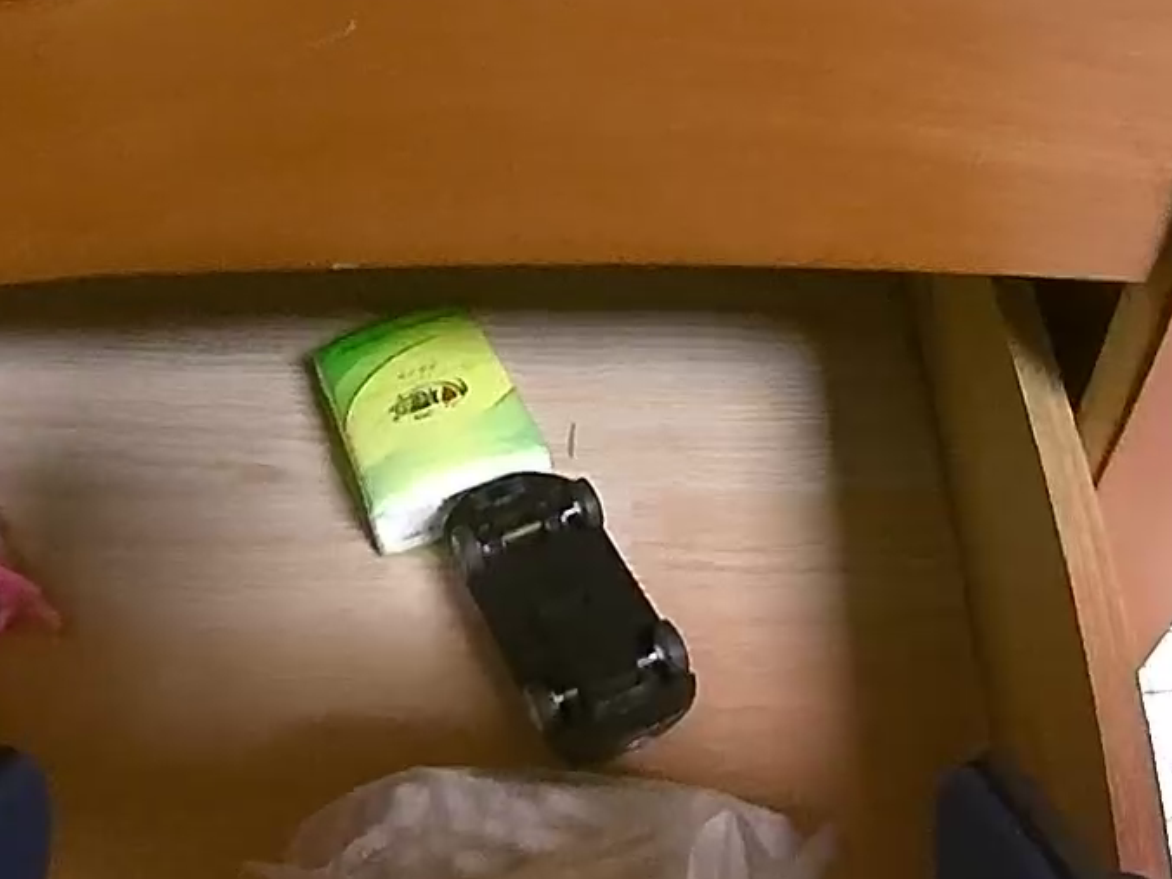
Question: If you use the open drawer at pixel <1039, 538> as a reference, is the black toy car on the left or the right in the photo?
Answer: left

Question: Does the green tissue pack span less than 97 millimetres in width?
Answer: Yes

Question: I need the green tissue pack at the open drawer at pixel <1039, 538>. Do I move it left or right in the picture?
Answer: right

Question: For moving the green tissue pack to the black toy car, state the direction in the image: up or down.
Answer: down

